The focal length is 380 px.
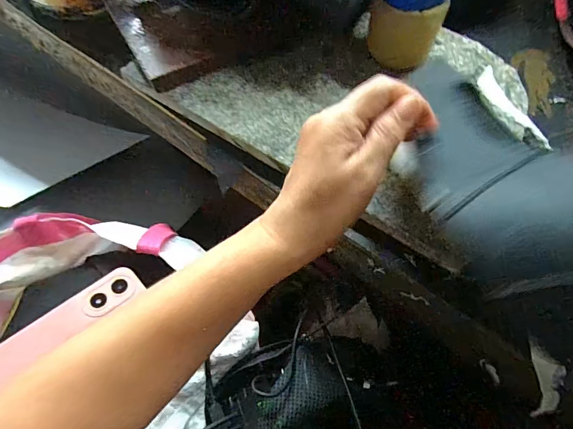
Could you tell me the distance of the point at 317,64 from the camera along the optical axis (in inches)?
16.50

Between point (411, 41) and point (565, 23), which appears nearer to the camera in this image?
point (411, 41)

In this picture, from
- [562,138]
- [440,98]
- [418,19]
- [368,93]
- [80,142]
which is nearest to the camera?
[368,93]

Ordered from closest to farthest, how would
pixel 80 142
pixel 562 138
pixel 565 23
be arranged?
pixel 562 138
pixel 565 23
pixel 80 142

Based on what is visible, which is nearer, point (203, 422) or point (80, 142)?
point (203, 422)

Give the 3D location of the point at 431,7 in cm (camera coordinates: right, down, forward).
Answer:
(13.7, -19.5, 34.5)

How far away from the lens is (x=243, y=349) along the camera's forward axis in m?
0.392

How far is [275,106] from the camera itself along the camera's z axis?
399 mm

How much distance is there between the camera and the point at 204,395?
386 mm

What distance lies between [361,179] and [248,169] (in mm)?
197

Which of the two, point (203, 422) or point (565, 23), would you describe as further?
point (565, 23)

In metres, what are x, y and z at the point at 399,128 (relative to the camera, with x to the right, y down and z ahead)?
(0.068, -0.051, 0.221)

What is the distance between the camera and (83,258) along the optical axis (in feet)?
1.463

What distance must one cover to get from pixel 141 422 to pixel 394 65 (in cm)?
39.2

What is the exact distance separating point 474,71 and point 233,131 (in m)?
0.277

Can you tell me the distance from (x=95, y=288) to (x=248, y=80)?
0.859ft

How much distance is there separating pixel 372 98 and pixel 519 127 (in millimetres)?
246

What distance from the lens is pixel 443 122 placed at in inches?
10.80

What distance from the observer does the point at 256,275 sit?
0.238 meters

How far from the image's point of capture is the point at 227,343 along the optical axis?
38.6 centimetres

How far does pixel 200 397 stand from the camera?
1.261 ft

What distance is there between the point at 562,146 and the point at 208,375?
0.444 m

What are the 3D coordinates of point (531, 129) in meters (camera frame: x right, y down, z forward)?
(0.256, -0.089, 0.372)
